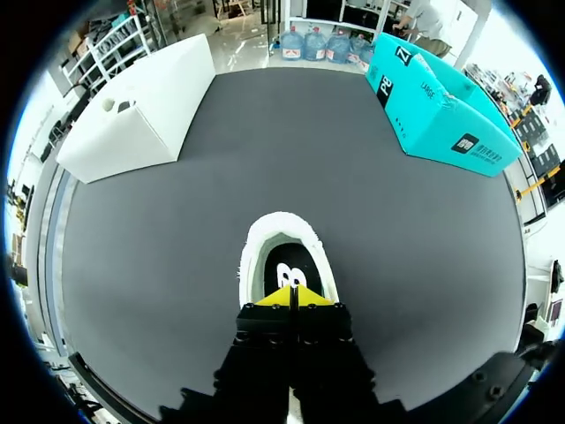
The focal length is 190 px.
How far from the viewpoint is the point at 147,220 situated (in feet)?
0.756

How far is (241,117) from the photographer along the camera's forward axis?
29.9 cm

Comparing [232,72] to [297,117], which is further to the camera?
[232,72]

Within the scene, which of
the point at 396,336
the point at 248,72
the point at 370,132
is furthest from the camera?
the point at 248,72

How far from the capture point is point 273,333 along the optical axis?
6.7cm

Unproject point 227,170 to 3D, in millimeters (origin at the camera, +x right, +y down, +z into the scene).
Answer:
(-102, -70, 261)

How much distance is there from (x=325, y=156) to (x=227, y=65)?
16.05 inches

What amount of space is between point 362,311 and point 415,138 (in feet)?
0.932

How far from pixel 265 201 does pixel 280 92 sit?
0.839 ft

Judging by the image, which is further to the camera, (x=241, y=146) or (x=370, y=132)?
(x=370, y=132)

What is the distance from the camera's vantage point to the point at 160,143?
0.692 ft

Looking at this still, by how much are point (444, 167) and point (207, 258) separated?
0.467 meters

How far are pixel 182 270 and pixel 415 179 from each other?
0.396 meters

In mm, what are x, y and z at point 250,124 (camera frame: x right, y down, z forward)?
(-79, -163, 292)

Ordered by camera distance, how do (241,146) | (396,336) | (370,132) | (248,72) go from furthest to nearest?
(248,72) > (370,132) > (241,146) > (396,336)

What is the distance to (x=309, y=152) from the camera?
0.276m

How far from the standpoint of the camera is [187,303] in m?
0.199

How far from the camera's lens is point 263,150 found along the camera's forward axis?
0.900 feet

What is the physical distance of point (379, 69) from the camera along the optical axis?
0.973ft

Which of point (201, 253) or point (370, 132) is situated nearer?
point (201, 253)

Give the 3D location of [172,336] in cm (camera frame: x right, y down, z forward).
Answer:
(-17.5, 16.9, 18.0)

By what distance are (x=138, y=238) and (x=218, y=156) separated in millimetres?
193

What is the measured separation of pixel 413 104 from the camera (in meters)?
0.224
